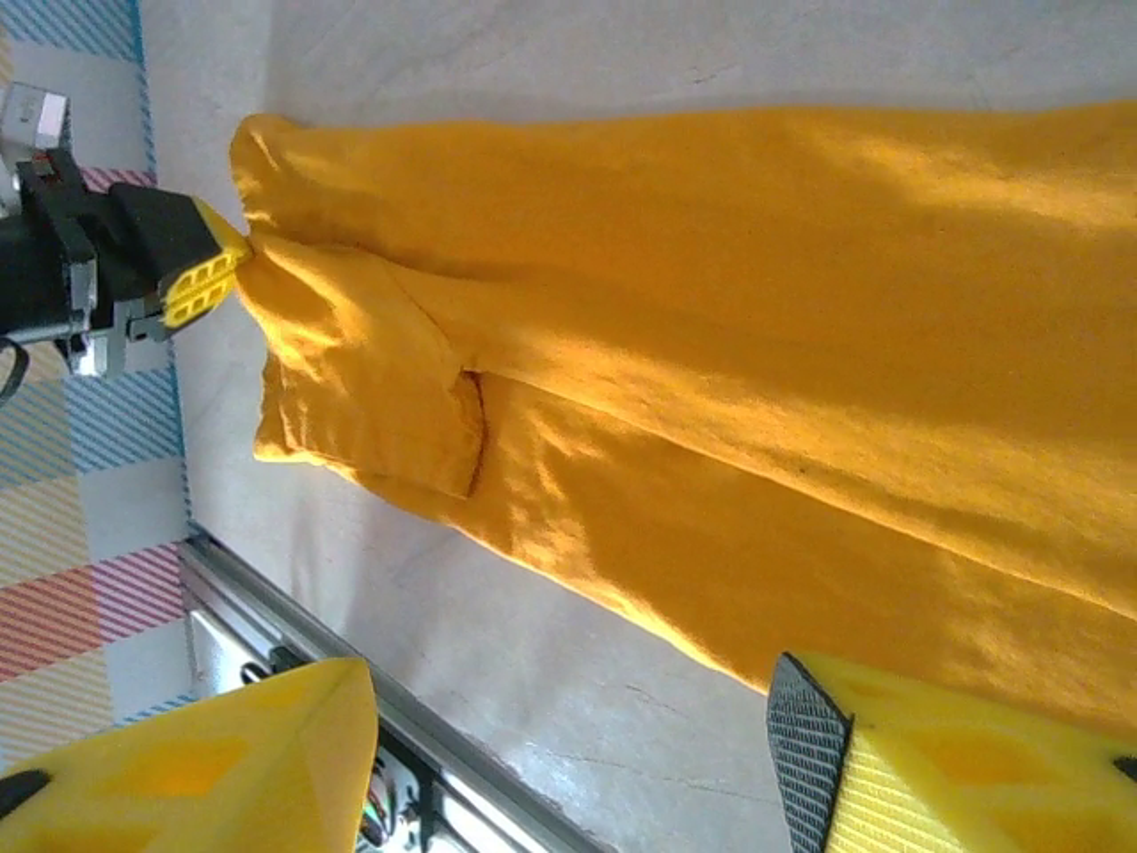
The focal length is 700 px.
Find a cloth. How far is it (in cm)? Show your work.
Pixel: (711, 267)
Opposite edges: (683, 116), (683, 651)
Apparent size = 651 − 116 = 535 px
Real size ≈ 18.8 cm
Depth = focal length × real size ÷ apparent size = 700 × 18.8 ÷ 535 = 24.6 cm
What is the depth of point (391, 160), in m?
0.309
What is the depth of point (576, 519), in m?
0.290
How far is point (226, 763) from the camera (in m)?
0.068
